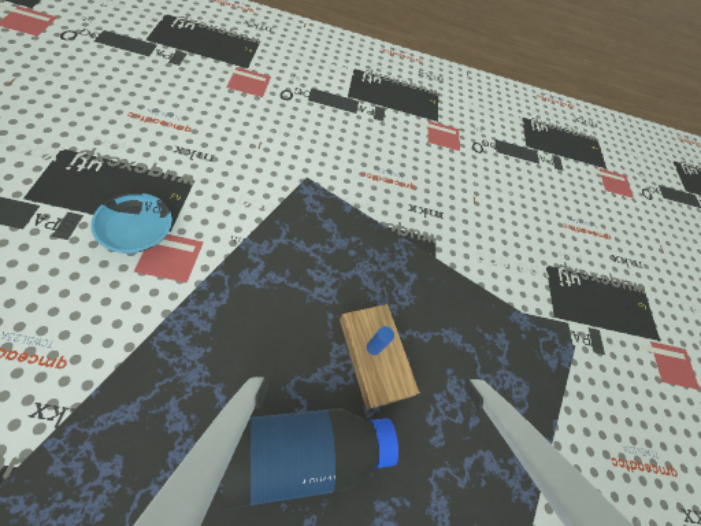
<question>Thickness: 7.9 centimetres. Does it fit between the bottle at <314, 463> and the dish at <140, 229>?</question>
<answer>Yes.</answer>
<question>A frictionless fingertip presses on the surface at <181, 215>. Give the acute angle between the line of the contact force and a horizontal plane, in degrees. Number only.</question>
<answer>90</answer>
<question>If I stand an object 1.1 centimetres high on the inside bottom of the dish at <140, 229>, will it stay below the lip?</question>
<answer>No.</answer>
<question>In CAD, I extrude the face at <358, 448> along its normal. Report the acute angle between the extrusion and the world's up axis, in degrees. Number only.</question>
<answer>28</answer>
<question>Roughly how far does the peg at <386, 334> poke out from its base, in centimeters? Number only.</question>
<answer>3.5</answer>
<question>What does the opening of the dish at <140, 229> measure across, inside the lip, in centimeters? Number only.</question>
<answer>5.7</answer>
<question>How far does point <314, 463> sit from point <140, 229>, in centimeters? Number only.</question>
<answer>24.1</answer>
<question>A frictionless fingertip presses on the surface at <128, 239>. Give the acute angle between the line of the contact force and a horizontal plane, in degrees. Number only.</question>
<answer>90</answer>
